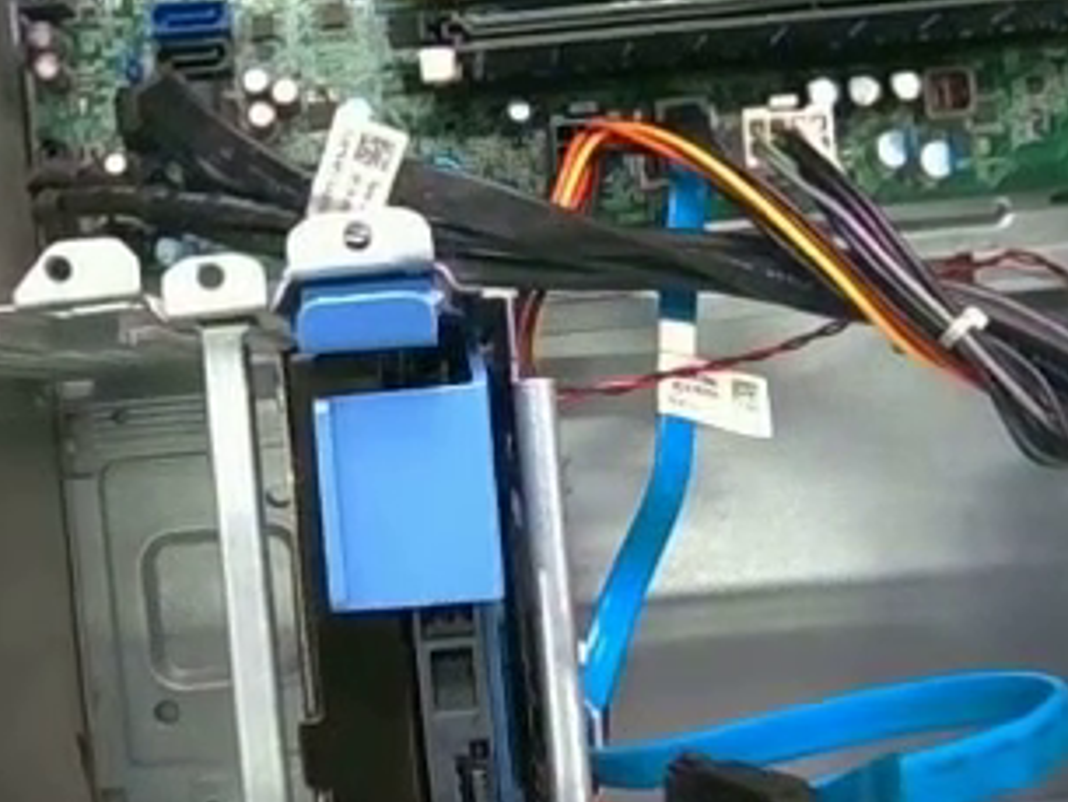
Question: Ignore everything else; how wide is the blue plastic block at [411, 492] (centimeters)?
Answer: 2.1 cm.

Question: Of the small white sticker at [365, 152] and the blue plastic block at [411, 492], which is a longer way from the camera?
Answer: The small white sticker.

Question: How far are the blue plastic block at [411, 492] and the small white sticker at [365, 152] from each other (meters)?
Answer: 0.086 m.

